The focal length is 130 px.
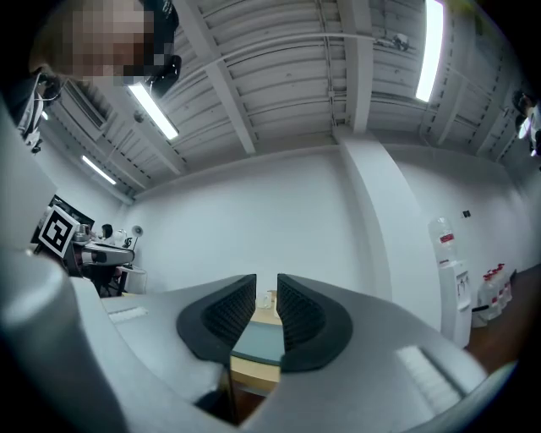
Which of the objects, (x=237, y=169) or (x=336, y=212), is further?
(x=237, y=169)

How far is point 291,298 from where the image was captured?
0.085 m

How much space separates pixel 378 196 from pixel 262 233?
119.6 cm

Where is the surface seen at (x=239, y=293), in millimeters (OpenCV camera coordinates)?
(-21, 58, 81)

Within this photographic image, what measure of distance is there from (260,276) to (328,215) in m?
0.918

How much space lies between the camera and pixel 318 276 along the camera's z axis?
3.263ft

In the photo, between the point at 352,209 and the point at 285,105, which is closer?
the point at 352,209

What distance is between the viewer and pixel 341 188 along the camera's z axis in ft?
4.485

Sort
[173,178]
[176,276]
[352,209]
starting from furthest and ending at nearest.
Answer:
[173,178] → [176,276] → [352,209]

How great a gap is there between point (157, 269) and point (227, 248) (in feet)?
4.615

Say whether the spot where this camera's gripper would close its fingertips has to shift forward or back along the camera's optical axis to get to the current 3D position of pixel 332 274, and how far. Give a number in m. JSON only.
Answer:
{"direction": "forward", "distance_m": 0.862}

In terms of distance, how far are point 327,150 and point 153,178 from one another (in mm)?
4640

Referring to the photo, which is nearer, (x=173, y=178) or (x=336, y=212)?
(x=336, y=212)

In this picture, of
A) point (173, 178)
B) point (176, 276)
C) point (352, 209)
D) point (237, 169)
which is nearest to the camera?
point (352, 209)

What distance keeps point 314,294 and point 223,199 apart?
6.302 feet

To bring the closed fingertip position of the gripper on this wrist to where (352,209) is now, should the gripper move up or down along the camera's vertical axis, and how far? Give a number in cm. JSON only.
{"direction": "up", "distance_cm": 8.3}

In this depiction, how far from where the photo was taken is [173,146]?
2.196 metres

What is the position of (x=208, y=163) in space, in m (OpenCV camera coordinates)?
(-1.272, -1.021, 2.444)

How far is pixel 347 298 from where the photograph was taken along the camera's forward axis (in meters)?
0.060

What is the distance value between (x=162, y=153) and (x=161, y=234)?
5.608 feet

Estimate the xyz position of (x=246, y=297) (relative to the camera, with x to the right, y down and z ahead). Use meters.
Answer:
(-0.018, 0.067, 0.089)

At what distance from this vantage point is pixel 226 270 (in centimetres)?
127.9

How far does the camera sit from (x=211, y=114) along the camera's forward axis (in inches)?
66.01

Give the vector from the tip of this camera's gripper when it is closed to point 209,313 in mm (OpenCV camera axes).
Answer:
(-24, -1, -54)

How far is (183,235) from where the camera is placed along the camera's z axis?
5.724 ft

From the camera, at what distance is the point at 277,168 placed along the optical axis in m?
1.820

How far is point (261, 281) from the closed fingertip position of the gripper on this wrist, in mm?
1172
